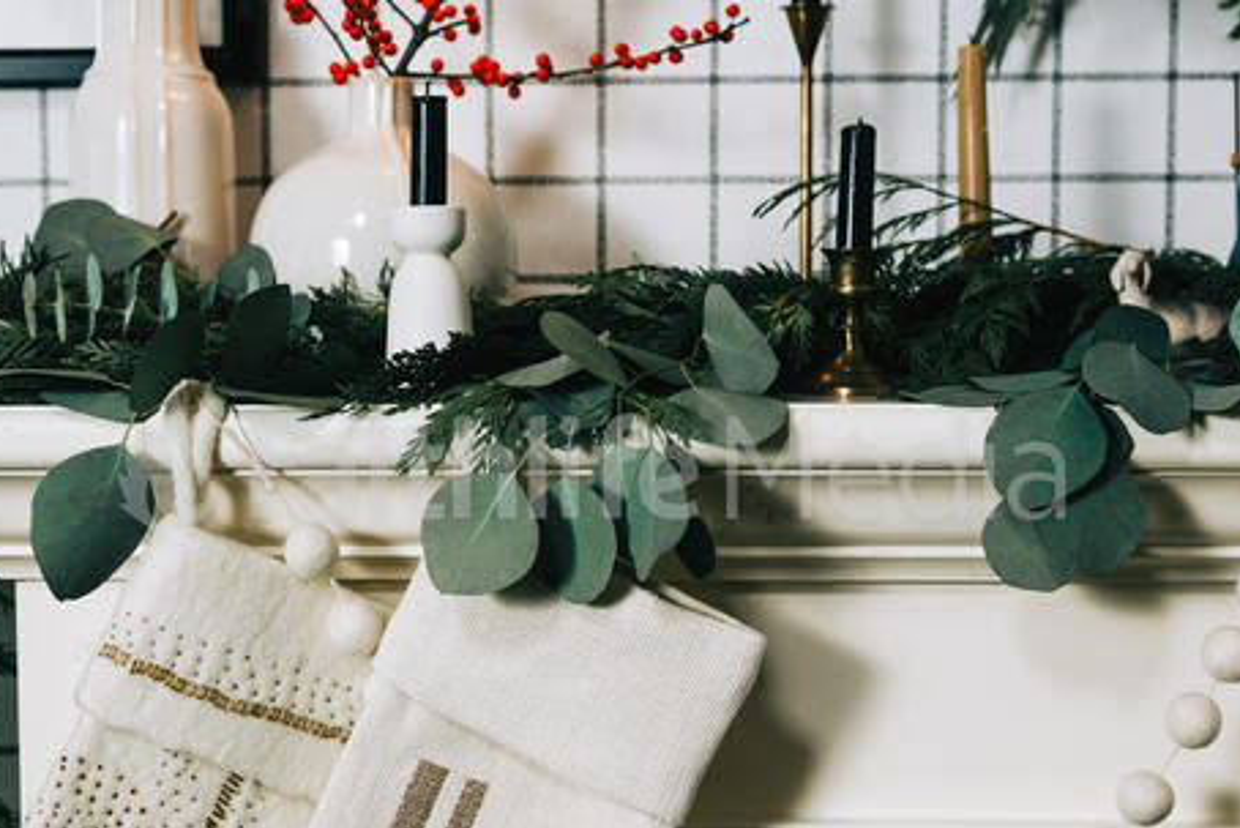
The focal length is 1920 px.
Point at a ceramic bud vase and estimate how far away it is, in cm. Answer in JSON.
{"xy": [367, 200], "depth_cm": 122.3}
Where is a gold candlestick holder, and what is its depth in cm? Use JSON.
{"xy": [853, 342], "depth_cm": 109.0}
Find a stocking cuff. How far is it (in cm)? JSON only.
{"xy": [580, 684], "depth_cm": 101.1}
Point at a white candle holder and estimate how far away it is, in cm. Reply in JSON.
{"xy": [427, 280], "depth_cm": 107.5}
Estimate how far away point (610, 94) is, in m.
1.424
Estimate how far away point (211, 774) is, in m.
1.043
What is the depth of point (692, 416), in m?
1.019
